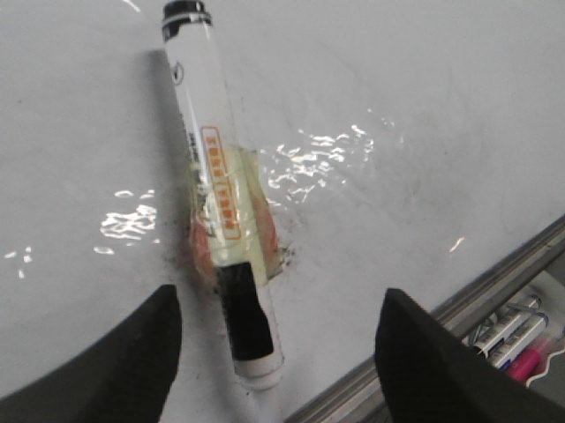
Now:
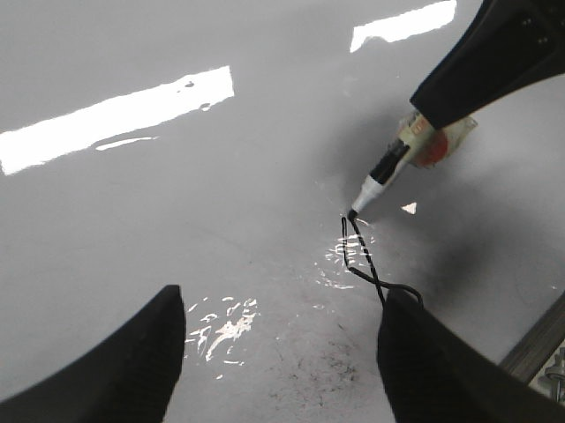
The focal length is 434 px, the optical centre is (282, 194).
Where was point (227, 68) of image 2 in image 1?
out of view
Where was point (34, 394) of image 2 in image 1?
on the gripper
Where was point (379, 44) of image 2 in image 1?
out of view
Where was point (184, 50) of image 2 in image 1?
out of view
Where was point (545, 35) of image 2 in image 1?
moved
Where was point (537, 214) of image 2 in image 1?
[540, 136]
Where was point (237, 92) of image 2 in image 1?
out of view
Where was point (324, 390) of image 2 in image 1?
hidden
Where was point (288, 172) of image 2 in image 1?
out of view
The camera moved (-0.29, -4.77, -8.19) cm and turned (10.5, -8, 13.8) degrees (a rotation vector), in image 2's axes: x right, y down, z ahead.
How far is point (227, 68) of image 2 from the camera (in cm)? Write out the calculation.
Same point in image 1: out of view, so can't triangulate
Depth: about 27.5 cm
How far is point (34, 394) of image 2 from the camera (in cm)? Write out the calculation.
Same point in image 1: it moves with the camera, so can't triangulate
Depth: about 6.6 cm
